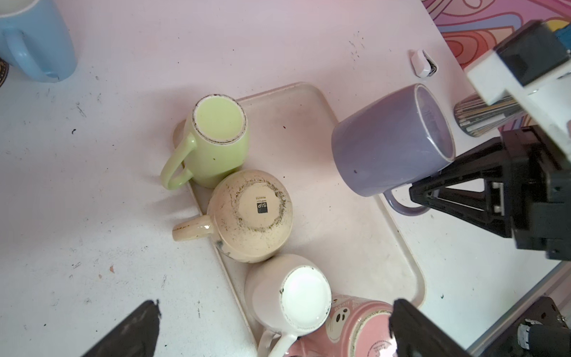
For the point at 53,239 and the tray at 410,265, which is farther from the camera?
the tray at 410,265
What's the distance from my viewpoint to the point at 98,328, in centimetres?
25.0 centimetres
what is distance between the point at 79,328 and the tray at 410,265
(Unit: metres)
0.443 metres
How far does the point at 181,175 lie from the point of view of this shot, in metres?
0.293 metres
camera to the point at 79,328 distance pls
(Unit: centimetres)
24.4 centimetres
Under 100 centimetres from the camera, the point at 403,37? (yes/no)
yes
